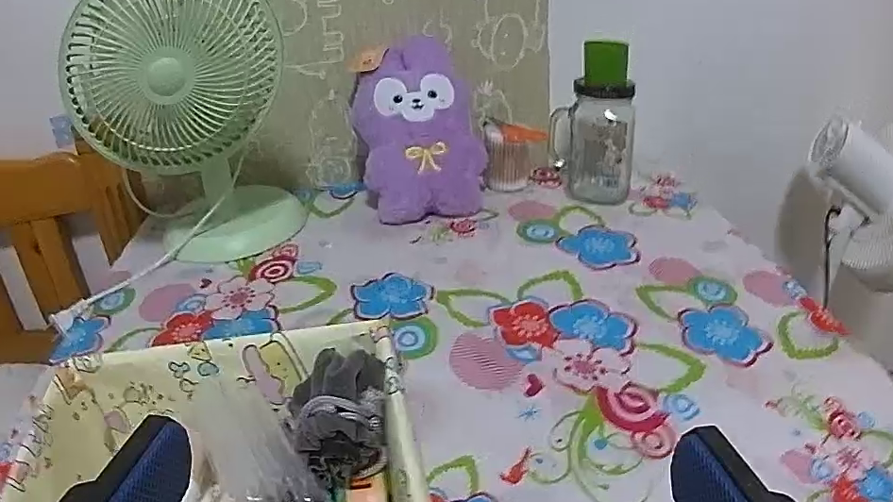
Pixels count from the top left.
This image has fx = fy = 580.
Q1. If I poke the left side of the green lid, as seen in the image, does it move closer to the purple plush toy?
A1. no

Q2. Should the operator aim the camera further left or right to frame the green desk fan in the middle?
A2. left

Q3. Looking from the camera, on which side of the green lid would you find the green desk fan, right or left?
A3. left

